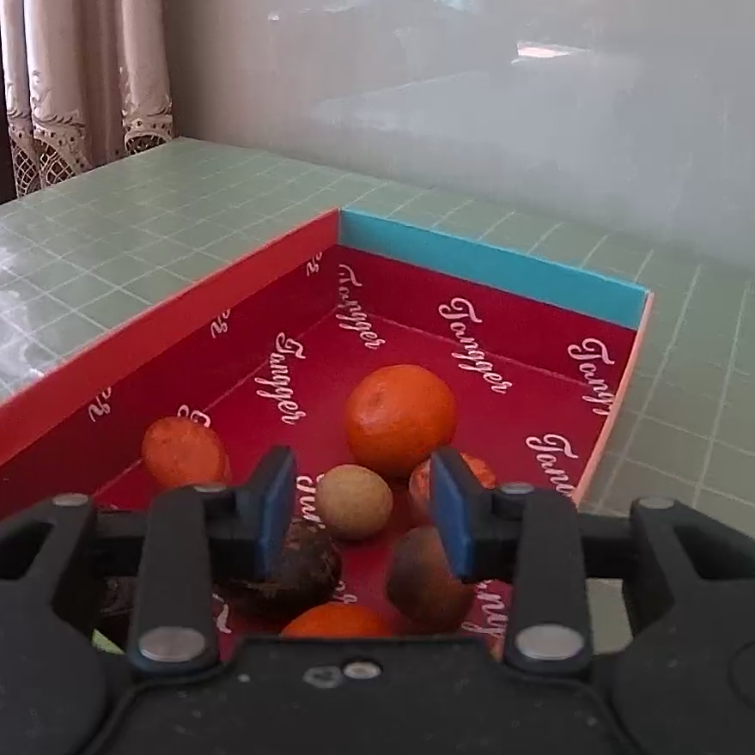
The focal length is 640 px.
### For reaching the small brown fruit near 351,496, does the box near 260,351 go up or down in the picture?
down

### For a robot that picked up the tangerine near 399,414, which way would it carry it to reach the box near 260,351, left or right in the frame?
left

### compared to the small brown fruit near 351,496, is the box near 260,351 farther from or closer to the camera?
farther

### is a 1.3 cm opening between the fingers too small for the small brown fruit near 351,496? Reply YES or NO.
YES

